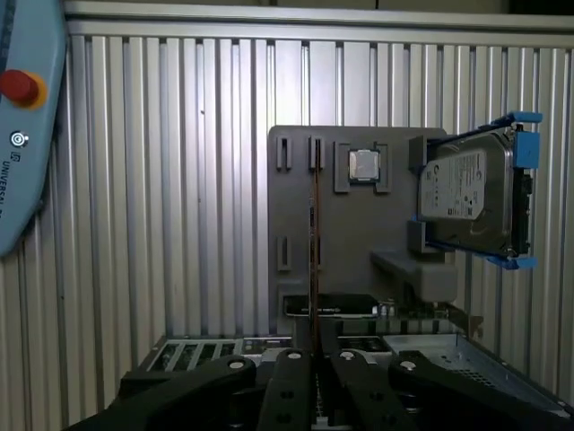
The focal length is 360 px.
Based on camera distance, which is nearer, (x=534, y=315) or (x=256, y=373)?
(x=256, y=373)

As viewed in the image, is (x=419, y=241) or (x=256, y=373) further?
(x=419, y=241)

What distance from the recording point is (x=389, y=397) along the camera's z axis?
3.29 inches

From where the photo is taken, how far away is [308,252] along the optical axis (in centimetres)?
40.1

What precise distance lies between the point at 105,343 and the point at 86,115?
10.04 inches

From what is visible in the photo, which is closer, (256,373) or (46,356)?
(256,373)

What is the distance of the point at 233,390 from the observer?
0.098 meters

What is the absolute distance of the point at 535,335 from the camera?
0.438 metres

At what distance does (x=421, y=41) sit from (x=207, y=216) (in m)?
0.316

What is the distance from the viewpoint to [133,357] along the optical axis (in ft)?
1.319

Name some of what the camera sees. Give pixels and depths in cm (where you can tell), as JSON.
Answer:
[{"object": "teach pendant", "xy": [28, 136], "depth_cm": 35.1}, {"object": "ram", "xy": [315, 251]}]

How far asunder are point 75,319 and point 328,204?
313 millimetres

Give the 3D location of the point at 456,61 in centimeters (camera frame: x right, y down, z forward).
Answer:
(19.7, -18.5, 41.1)

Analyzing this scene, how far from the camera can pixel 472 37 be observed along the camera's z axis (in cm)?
40.8

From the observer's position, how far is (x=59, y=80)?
0.358 metres

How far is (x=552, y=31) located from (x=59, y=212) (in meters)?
0.612

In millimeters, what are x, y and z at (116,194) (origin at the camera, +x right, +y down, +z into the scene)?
(-190, -28, 390)

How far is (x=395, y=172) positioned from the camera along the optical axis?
40.2 centimetres
